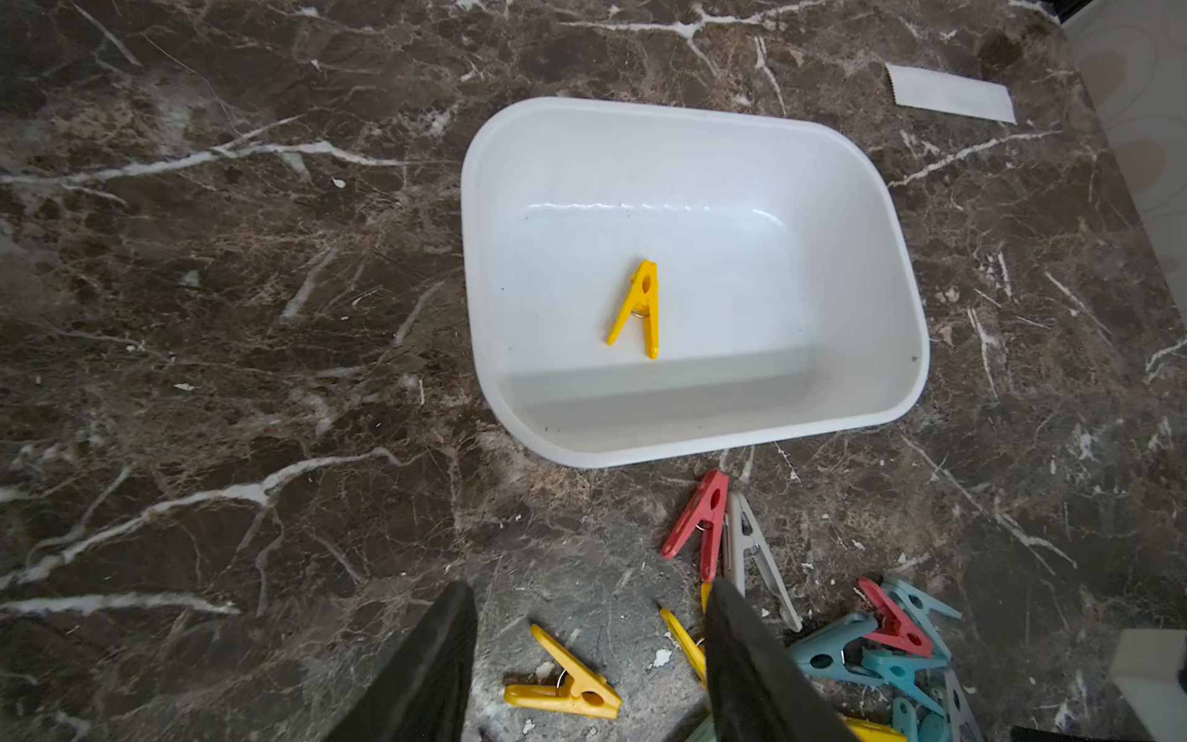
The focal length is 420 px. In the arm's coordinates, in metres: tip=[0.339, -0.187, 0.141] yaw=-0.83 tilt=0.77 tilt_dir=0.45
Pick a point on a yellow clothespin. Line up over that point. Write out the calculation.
Yellow clothespin: at (571, 687)
Where the gripper would land: (522, 542)
Offset right in the image ≈ 0.025 m
Offset up in the image ≈ -0.061 m
Image right, in the arm's axes = (cos(yaw), sin(yaw)) = (cos(-0.83), sin(-0.83)) = (0.675, -0.738)
Image up, in the arm's axes = (-sin(yaw), cos(yaw)) = (0.738, 0.675)
Move = offset right × image right + offset up × image up = 0.025 × (0.675, -0.738) + (-0.061) × (0.738, 0.675) = (-0.028, -0.060) m
New position = tip + move = (0.339, -0.187) + (-0.028, -0.060) = (0.311, -0.247) m
Distance to move = √((-0.028)² + (-0.060)²) = 0.066 m
Lined up before moving (within 0.02 m)? 0.066 ≥ 0.02, so no
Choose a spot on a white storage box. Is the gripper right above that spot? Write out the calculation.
White storage box: at (475, 256)
Where the gripper would land: (522, 542)
Offset right in the image ≈ -0.031 m
Offset up in the image ≈ 0.111 m
Image right, in the arm's axes = (cos(yaw), sin(yaw)) = (cos(-0.83), sin(-0.83)) = (0.675, -0.738)
Image up, in the arm's axes = (-sin(yaw), cos(yaw)) = (0.738, 0.675)
Move = offset right × image right + offset up × image up = -0.031 × (0.675, -0.738) + 0.111 × (0.738, 0.675) = (0.061, 0.098) m
New position = tip + move = (0.339, -0.187) + (0.061, 0.098) = (0.400, -0.089) m
Distance to move = √(0.061² + 0.098²) = 0.115 m
Lined up (within 0.02 m)? 0.115 ≥ 0.02, so no
